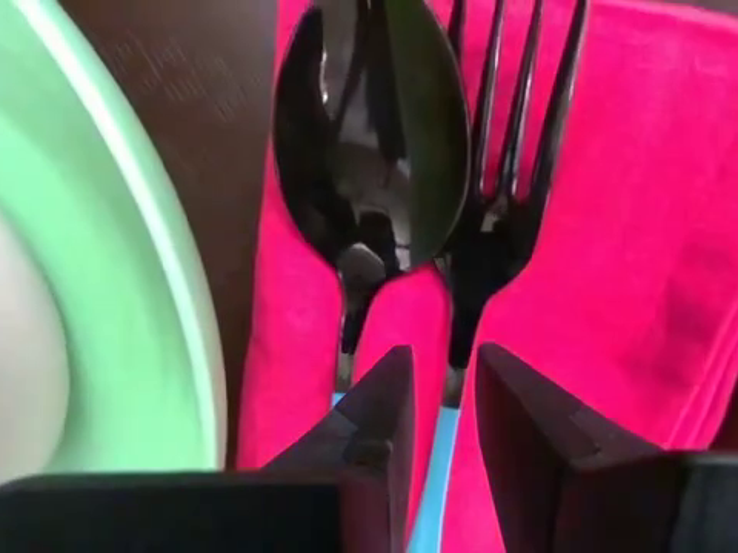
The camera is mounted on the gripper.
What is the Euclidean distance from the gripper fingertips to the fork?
1.1 inches
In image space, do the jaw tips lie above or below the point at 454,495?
above
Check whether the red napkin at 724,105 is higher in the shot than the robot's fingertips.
yes
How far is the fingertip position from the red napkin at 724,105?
2.9 inches
